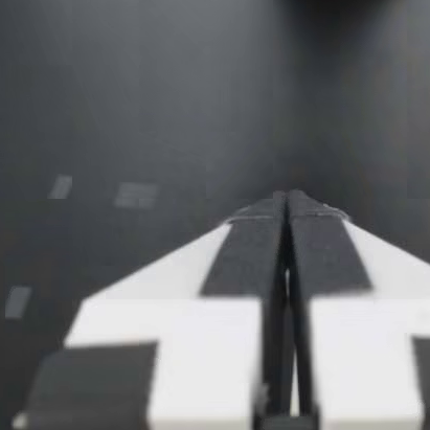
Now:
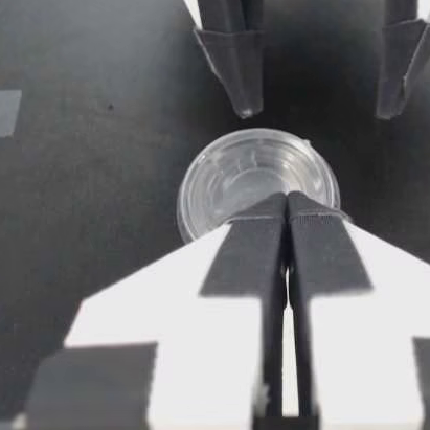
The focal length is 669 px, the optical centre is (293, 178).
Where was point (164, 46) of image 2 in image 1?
[242, 171]
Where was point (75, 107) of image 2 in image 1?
[188, 197]
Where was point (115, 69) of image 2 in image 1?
[213, 180]
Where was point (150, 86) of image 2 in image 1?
[232, 191]
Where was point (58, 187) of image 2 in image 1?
[176, 238]
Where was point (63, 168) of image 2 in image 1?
[179, 229]
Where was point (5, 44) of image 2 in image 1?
[150, 160]
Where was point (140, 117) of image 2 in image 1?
[225, 207]
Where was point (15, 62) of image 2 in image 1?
[155, 170]
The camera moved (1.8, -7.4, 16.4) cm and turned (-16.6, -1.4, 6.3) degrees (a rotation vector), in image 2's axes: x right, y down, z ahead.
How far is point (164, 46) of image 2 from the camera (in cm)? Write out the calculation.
In image 1: (242, 171)
Lens distortion: small
Corrected for the turn = (242, 171) rotated by (16.6, 1.4, -6.3) degrees = (245, -23)
Disparity in x = 245 - 164 = 81 px
Pixels from centre = 245 - 293 = -48 px
Depth = (focal length · move right - pixels from centre · move ahead) / disparity = (669 · 1.8 - (-48) · 16.4) / 81 = (1204.2 - (-787.2)) / 81 = 1991.4 / 81 = 24.6 cm
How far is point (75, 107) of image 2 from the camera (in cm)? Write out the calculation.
In image 1: (188, 197)
Lens distortion: small
Corrected for the turn = (188, 197) rotated by (16.6, 1.4, -6.3) degrees = (194, 11)
Disparity in x = 194 - 75 = 119 px
Pixels from centre = 194 - 293 = -99 px
Depth = (focal length · move right - pixels from centre · move ahead) / disparity = (669 · 1.8 - (-99) · 16.4) / 119 = (1204.2 - (-1623.6)) / 119 = 2827.8 / 119 = 23.8 cm
